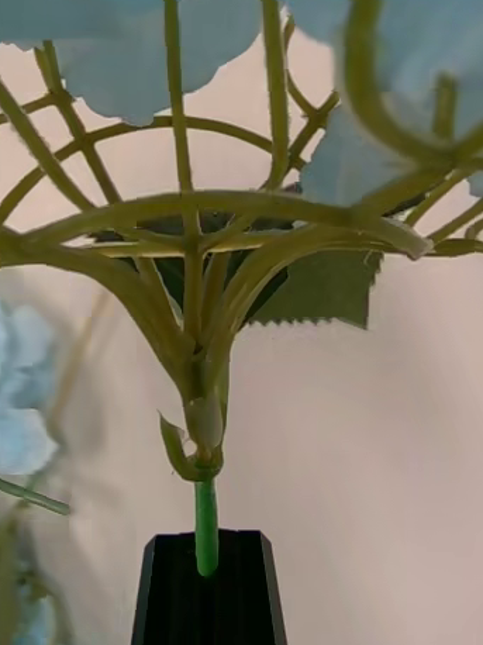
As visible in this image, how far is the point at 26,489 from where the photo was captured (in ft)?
1.11

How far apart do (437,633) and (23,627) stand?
0.20 m

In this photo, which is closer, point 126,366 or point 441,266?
point 441,266

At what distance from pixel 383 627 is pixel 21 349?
22.5cm

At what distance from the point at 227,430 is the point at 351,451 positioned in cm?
6.2

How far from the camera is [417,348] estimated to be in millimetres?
250

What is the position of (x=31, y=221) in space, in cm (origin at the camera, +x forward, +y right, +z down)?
(32.7, -12.9, -6.2)

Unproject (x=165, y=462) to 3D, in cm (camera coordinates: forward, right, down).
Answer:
(30.0, -4.1, 7.4)

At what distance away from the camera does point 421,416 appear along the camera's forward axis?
25.1 cm

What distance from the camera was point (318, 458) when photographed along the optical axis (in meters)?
0.27

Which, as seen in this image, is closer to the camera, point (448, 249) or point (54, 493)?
point (448, 249)

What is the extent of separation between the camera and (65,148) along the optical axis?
0.31m

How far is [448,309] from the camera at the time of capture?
0.24m

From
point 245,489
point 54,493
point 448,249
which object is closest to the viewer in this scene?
point 448,249

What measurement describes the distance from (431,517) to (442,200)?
13.7 centimetres

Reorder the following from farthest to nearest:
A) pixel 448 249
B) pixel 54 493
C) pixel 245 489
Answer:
1. pixel 54 493
2. pixel 245 489
3. pixel 448 249

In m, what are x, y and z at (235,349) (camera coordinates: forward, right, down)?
(0.282, -0.003, 0.013)

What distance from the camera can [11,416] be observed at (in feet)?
0.95

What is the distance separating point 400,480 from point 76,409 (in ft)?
0.59

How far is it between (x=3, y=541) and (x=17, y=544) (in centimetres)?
4.1

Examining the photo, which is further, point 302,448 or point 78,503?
point 78,503

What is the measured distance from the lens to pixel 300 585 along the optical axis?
27.6 cm

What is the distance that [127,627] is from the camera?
315mm
